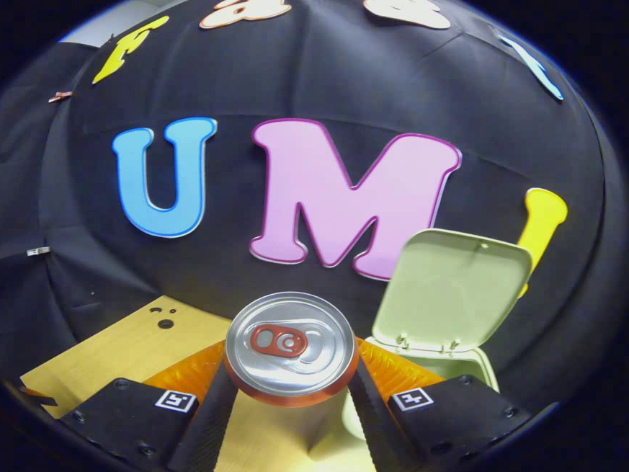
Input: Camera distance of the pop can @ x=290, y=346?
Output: 0.085m
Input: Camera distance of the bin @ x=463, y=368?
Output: 0.249m
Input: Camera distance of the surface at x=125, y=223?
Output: 0.502m
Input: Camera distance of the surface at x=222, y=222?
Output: 0.450m
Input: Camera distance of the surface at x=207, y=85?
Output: 0.328m
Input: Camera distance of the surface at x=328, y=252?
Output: 0.430m
